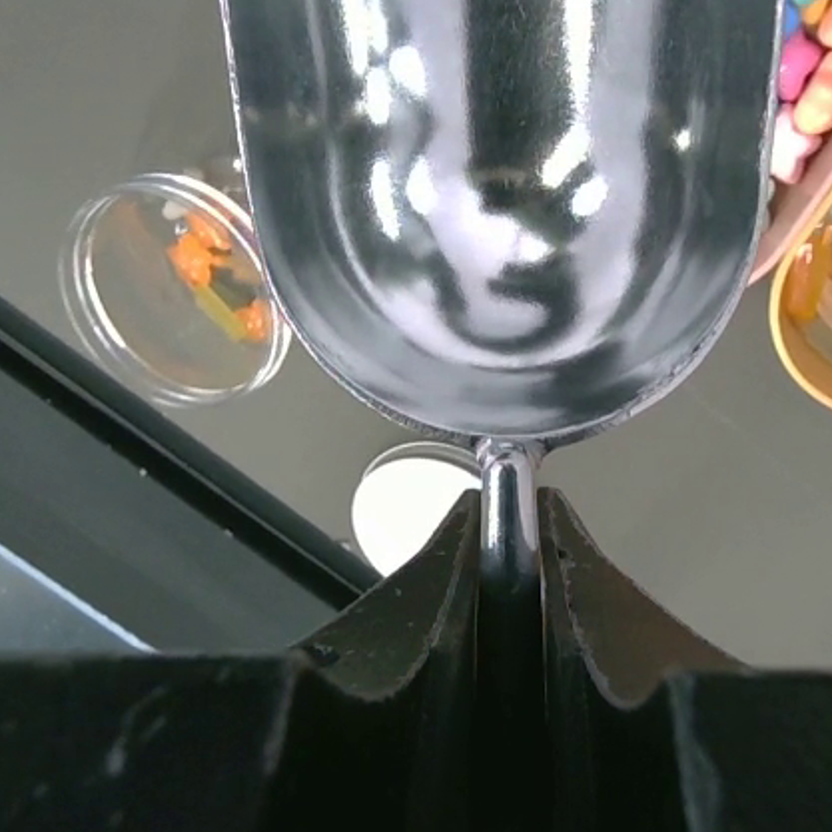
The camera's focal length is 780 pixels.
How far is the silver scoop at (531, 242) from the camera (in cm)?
9.8
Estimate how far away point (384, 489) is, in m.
0.35
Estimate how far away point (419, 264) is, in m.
0.10
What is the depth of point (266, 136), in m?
0.09
